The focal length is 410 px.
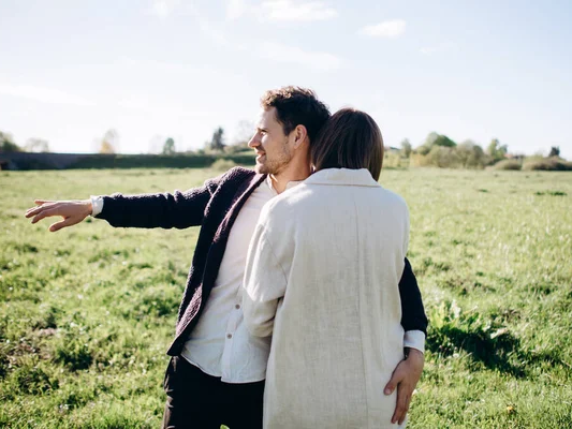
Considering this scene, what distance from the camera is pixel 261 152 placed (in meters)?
2.28

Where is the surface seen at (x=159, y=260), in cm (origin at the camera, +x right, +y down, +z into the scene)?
(-240, 86, 794)

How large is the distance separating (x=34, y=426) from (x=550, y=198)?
14435 mm

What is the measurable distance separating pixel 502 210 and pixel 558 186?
905cm

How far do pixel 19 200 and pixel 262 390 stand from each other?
724 inches

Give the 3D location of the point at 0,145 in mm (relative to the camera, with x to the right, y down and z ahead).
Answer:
(-50493, -12274, 74988)

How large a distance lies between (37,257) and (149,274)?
2.58 metres

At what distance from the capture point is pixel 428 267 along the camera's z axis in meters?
6.62

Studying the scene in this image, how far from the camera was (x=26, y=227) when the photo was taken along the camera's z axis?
10918 millimetres

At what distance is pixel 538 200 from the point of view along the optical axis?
12845 millimetres

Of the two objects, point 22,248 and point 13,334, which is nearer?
point 13,334

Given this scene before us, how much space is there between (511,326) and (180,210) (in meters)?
3.84

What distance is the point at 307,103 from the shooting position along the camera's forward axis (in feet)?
7.39

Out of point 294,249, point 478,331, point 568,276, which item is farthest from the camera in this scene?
point 568,276

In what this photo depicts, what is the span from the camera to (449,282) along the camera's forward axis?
19.4 feet

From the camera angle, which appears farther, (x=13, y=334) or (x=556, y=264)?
(x=556, y=264)

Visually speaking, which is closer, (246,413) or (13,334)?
(246,413)

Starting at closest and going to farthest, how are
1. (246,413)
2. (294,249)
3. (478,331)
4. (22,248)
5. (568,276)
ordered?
(294,249)
(246,413)
(478,331)
(568,276)
(22,248)

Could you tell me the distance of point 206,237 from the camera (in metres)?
2.24

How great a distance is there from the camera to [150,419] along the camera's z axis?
11.2 feet

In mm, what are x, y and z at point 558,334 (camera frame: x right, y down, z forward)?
(2793, 1225, 4168)

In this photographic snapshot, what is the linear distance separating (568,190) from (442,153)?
29.5 metres

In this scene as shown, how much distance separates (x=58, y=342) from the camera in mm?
4457
